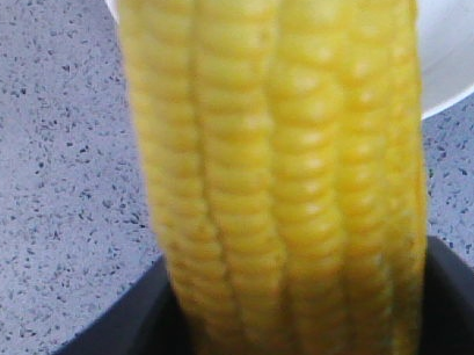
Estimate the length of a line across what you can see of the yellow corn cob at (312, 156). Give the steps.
True size ≈ 4.3 cm
Edge pixels: (142, 164), (421, 151)
Size in pixels = √((421 − 142)² + (164 − 151)²) = 279 px
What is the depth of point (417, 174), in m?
0.094
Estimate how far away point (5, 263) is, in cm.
25.8
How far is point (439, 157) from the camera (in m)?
0.244
